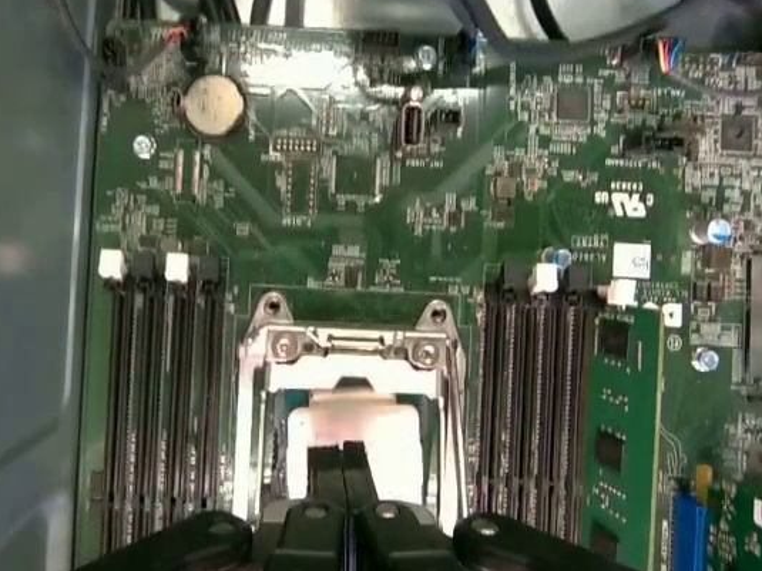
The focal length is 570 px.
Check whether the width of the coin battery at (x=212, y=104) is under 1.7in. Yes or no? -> yes
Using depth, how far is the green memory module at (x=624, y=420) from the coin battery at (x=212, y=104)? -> 6.4in
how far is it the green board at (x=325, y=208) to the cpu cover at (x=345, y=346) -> 1.8in
